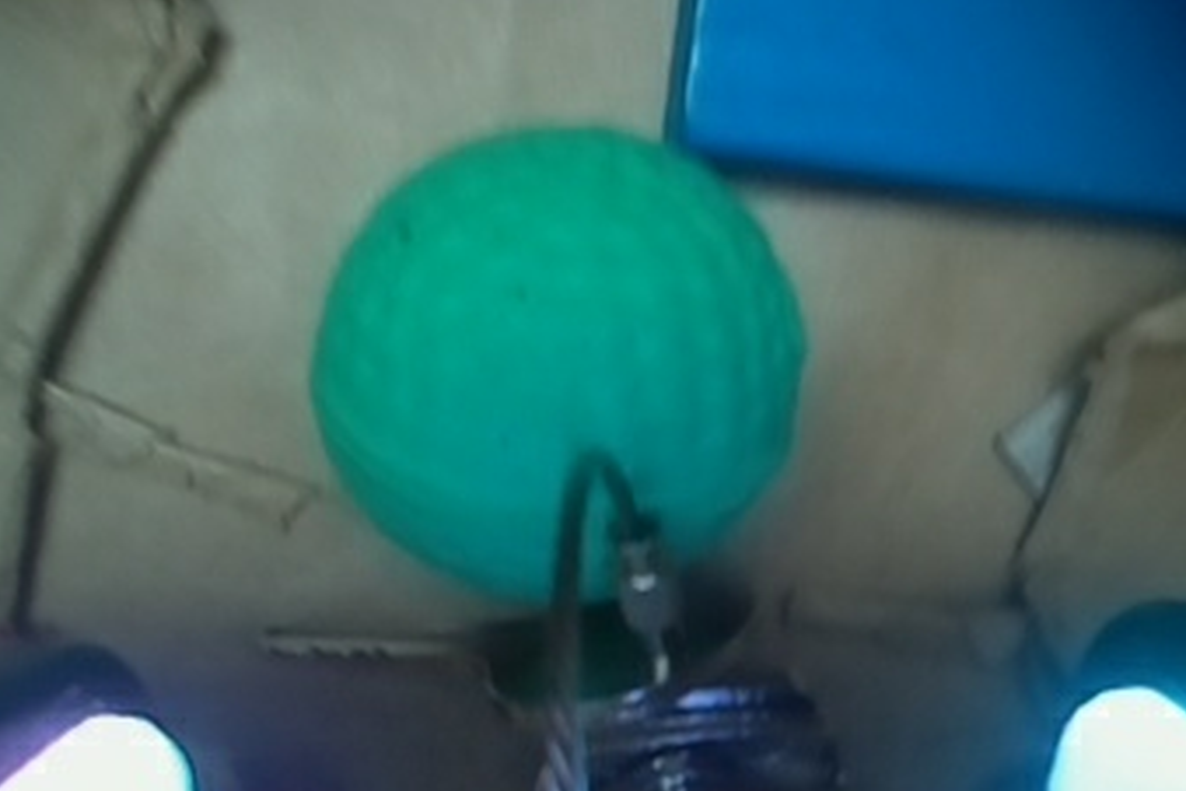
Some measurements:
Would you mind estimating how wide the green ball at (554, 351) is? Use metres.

roughly 0.04 metres

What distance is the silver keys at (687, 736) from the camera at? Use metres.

roughly 0.09 metres

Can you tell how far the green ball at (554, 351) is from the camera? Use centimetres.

roughly 8 centimetres

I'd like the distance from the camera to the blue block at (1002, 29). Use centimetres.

roughly 10 centimetres

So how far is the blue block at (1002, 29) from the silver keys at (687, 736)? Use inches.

roughly 3 inches

